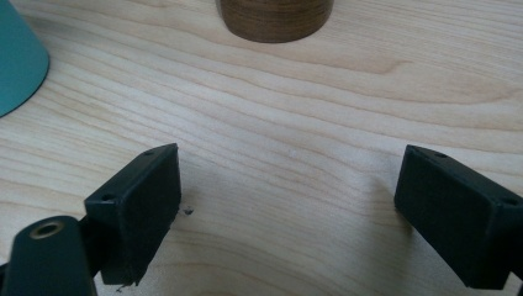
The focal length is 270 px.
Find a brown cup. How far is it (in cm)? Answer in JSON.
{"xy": [275, 19], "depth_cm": 12.7}
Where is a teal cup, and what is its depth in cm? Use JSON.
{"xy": [17, 63], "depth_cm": 11.6}
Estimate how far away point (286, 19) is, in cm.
12.7
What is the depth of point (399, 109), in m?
0.120
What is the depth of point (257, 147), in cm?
11.2
